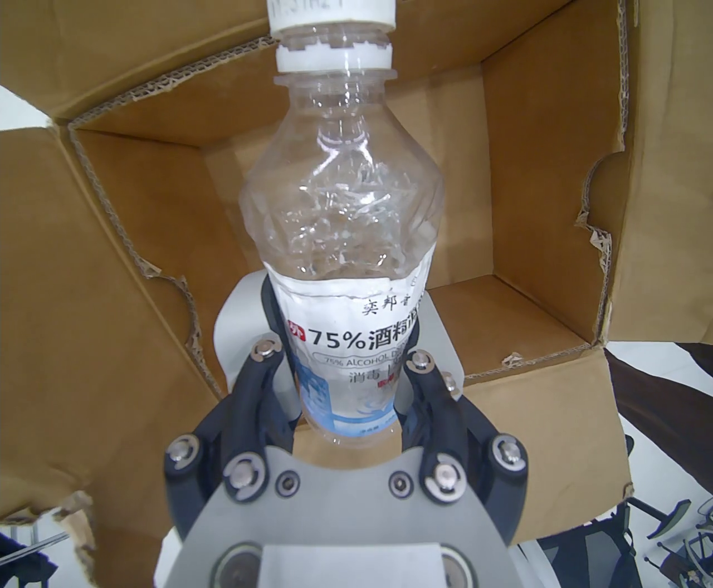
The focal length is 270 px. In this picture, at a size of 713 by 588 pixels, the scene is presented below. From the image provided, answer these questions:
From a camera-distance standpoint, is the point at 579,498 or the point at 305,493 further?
the point at 579,498

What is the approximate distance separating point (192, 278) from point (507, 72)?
316 millimetres

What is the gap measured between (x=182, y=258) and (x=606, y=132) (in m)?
0.30

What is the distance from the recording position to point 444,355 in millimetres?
100

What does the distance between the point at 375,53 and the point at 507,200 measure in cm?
26.3

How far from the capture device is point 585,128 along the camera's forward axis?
160mm

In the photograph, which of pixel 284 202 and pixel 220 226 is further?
pixel 220 226

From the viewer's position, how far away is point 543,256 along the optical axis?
9.31 inches

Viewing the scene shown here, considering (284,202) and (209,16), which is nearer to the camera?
(284,202)

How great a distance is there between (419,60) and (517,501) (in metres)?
0.27

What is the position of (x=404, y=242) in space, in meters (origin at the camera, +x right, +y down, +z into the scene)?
(0.017, -0.016, 0.078)

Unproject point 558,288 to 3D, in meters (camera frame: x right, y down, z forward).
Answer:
(0.186, -0.007, 0.226)

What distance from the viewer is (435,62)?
0.20 m

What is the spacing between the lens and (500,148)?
0.845 ft

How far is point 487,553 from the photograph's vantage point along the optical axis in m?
0.05

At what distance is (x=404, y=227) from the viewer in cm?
7.6

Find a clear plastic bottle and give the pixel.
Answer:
[344,224]

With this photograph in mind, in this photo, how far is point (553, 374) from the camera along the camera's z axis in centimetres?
20.1
